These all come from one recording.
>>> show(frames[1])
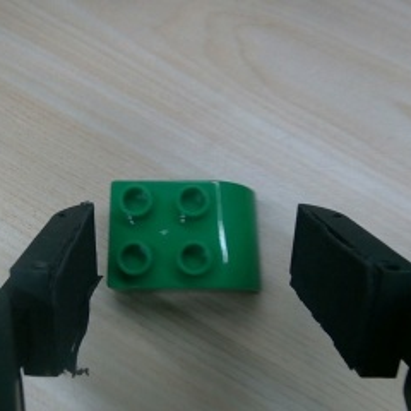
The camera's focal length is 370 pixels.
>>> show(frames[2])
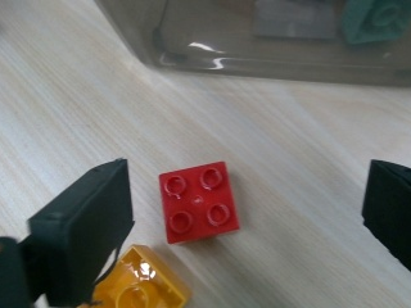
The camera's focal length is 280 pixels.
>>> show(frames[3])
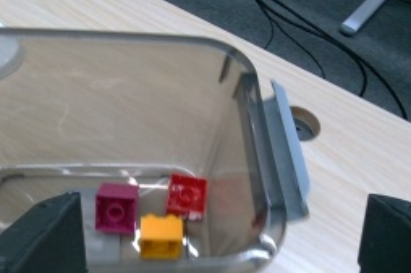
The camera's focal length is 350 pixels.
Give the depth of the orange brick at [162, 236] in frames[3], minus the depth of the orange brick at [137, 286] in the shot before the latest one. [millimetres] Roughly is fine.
147 millimeters
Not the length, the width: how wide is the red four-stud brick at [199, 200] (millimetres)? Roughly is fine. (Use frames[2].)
31 millimeters
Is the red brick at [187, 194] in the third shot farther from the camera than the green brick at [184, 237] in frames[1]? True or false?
true
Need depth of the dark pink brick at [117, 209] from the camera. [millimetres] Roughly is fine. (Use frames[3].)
286 millimeters
